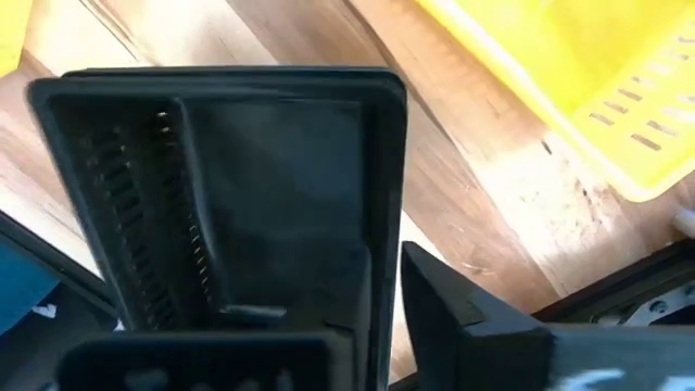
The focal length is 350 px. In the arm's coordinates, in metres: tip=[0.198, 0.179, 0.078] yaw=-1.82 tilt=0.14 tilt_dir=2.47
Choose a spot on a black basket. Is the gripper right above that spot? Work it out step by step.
Black basket: at (131, 121)
Where the gripper would land: (383, 152)
Gap right in the image ≈ -0.099 m
Gap up in the image ≈ 0.031 m
Image right, in the arm's axes = (cos(yaw), sin(yaw)) = (cos(-1.82), sin(-1.82)) = (-0.247, -0.969)
Image up, in the arm's axes = (-sin(yaw), cos(yaw)) = (0.969, -0.247)
Move = gap right * image right + gap up * image up = -0.099 * (-0.247, -0.969) + 0.031 * (0.969, -0.247) = (0.054, 0.088) m
Goal = tip + move = (0.198, 0.179) + (0.054, 0.088) = (0.252, 0.267) m
Distance to move = sqrt(0.054^2 + 0.088^2) = 0.103 m
Lined up (within 0.02 m)? 0.103 >= 0.02, so no
